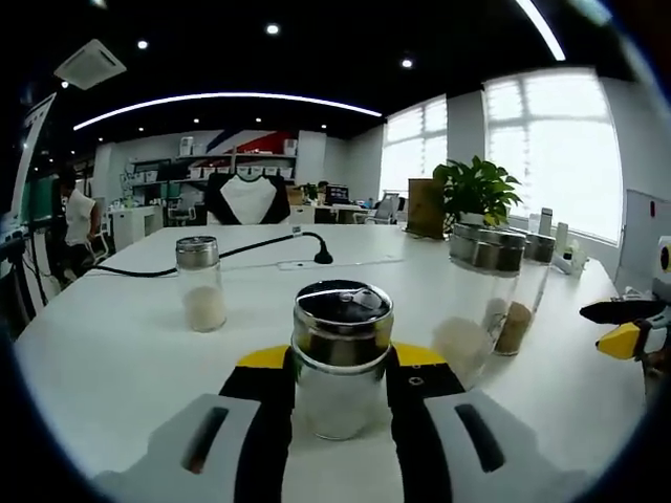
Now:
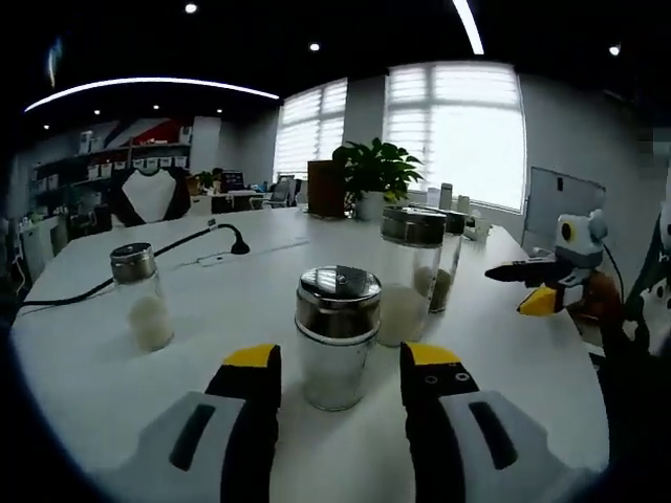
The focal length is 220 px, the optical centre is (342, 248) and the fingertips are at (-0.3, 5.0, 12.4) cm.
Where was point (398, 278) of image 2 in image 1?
[468, 311]
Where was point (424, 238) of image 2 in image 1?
[497, 263]
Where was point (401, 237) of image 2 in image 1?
[468, 259]
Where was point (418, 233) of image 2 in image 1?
[493, 256]
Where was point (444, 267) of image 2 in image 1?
[523, 302]
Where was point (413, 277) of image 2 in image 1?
[485, 311]
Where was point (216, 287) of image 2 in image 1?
[285, 290]
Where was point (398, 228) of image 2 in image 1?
[467, 249]
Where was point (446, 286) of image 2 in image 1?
[524, 325]
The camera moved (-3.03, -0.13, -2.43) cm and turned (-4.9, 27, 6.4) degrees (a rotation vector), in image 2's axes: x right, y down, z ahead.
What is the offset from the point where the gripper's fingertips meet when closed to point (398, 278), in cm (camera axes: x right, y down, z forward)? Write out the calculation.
In image 1: (468, 311)
Lens distortion: too large to triangulate
Estimated depth ≈ 16.5 cm
Right of the camera = (x - centre x) · depth / focal length = (398 - 342) · 16.5 / 220 = 4.2 cm
Down from the camera = (y - centre y) · depth / focal length = (278 - 248) · 16.5 / 220 = 2.2 cm
Offset = (right, down, depth) - fingertips = (4.2, 2.2, 16.5) - (-0.3, 5.0, 12.4) = (4.5, -2.8, 4.1) cm
Is that point where the fingertips would close? no
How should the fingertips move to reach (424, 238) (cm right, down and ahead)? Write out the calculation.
In image 1: (497, 263)
Lens distortion: too large to triangulate
Estimated depth ≈ 15.5 cm
Right of the camera ≈ 6.0 cm
Down from the camera ≈ -0.8 cm
Offset = (right, down, depth) - fingertips = (6.0, -0.8, 15.5) - (-0.3, 5.0, 12.4) = (6.3, -5.8, 3.1) cm
Is that point where the fingertips would close? no
